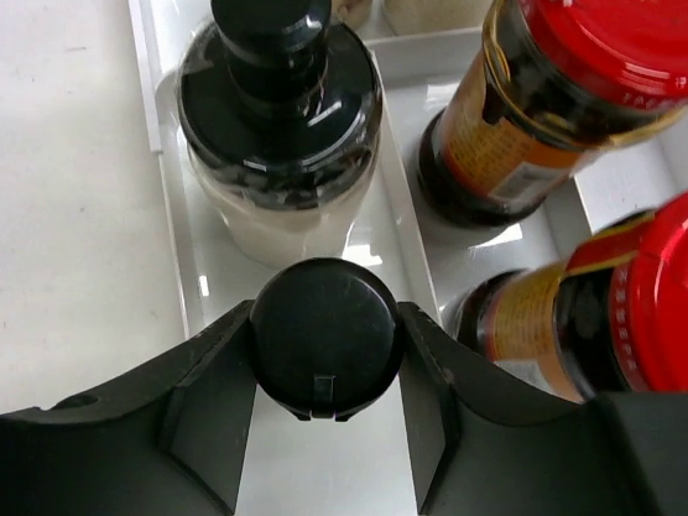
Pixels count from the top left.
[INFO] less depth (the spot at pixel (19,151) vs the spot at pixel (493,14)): The spot at pixel (493,14).
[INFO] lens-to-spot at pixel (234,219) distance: 0.17 m.
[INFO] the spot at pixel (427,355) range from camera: 0.10 m.
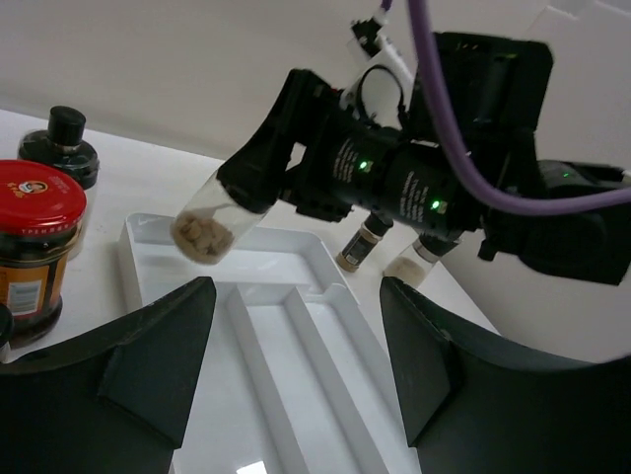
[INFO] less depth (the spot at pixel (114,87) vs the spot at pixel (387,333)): The spot at pixel (387,333).
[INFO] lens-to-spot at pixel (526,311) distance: 0.76 m.
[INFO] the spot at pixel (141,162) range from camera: 0.55 m.
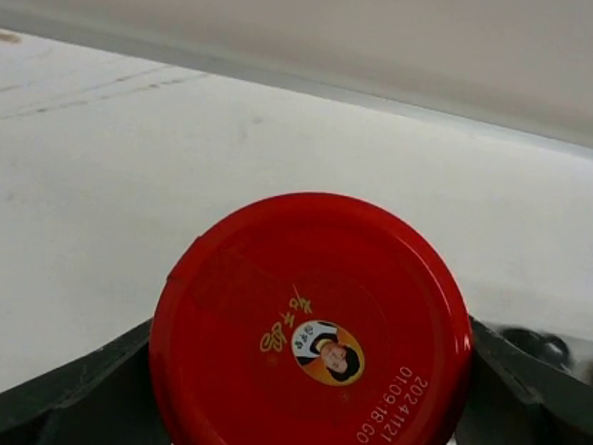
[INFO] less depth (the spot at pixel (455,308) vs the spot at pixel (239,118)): The spot at pixel (455,308).
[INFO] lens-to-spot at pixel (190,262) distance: 0.11 m.
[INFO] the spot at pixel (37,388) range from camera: 0.09 m.
